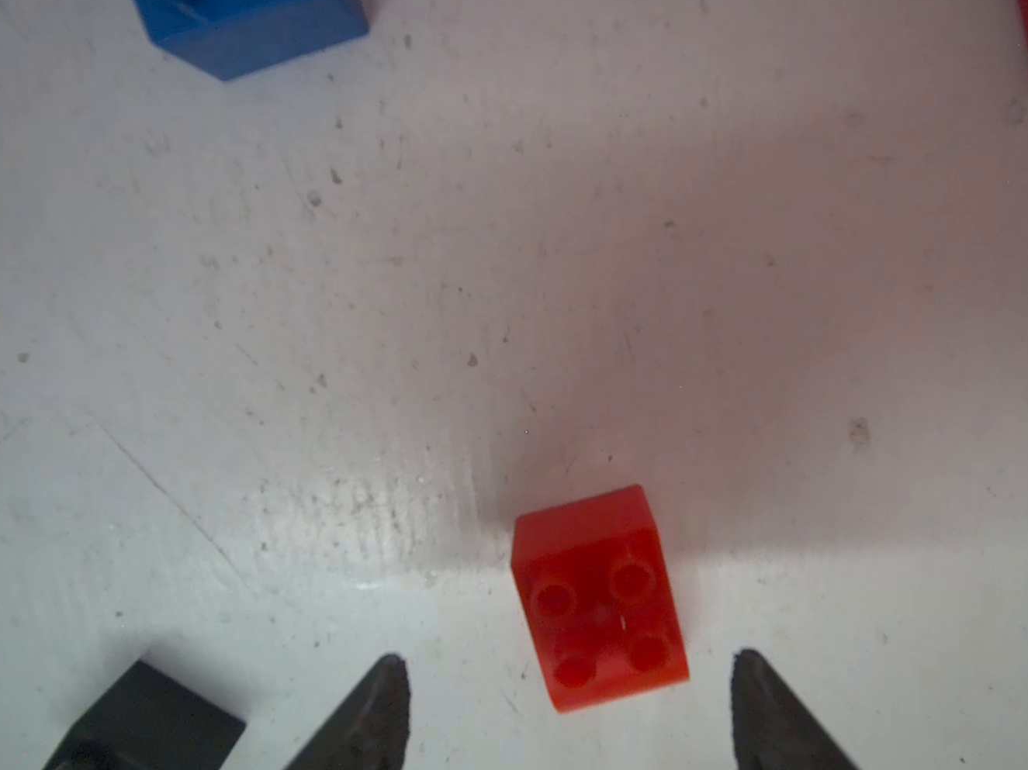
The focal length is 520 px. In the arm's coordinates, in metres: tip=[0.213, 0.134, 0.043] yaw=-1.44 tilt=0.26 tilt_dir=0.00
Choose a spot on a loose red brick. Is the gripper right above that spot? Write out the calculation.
Loose red brick: at (596, 597)
Going straight down, the gripper lands at: (577, 627)
Gap right in the picture: about 0.004 m
Gap up in the picture: about 0.007 m
Picture right, in the arm's axes = (cos(yaw), sin(yaw)) = (cos(-1.44), sin(-1.44)) = (0.130, -0.991)
Picture up, in the arm's axes = (-sin(yaw), cos(yaw)) = (0.991, 0.130)
Move = gap right * picture right + gap up * picture up = 0.004 * (0.130, -0.991) + 0.007 * (0.991, 0.130) = (0.007, -0.003) m
Goal = tip + move = (0.213, 0.134) + (0.007, -0.003) = (0.220, 0.131) m
Distance to move = sqrt(0.007^2 + (-0.003)^2) = 0.008 m
Lined up (within 0.02 m)? 0.008 < 0.02, so yes
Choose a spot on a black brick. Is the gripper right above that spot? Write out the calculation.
Black brick: at (128, 758)
Going straight down, the gripper lands at: (577, 627)
Gap right in the picture: about -0.102 m
Gap up in the picture: about -0.033 m
Picture right, in the arm's axes = (cos(yaw), sin(yaw)) = (cos(-1.44), sin(-1.44)) = (0.130, -0.991)
Picture up, in the arm's axes = (-sin(yaw), cos(yaw)) = (0.991, 0.130)
Move = gap right * picture right + gap up * picture up = -0.102 * (0.130, -0.991) + (-0.033) * (0.991, 0.130) = (-0.046, 0.097) m
Goal = tip + move = (0.213, 0.134) + (-0.046, 0.097) = (0.167, 0.231) m
Distance to move = sqrt((-0.046)^2 + 0.097^2) = 0.107 m
Lined up (within 0.02 m)? 0.107 >= 0.02, so no
